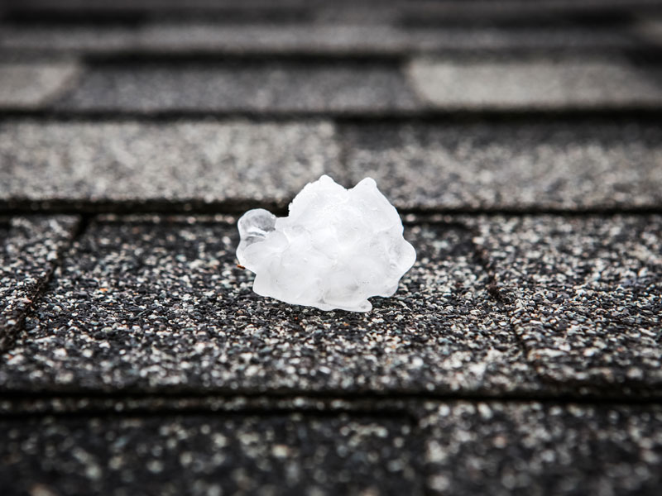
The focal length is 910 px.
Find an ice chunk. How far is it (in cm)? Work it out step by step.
Position in the image: (328, 248)
Opposite edges: (237, 253), (410, 245)
Apparent size = sqrt((410 - 237)^2 + (253 - 245)^2) = 173 px
Actual size ≈ 5.2 cm
Depth = focal length * actual size / apparent size = 910 * 5.2 / 173 = 27.4 cm
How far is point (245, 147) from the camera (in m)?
0.361
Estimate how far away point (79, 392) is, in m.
0.246
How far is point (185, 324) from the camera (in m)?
0.266
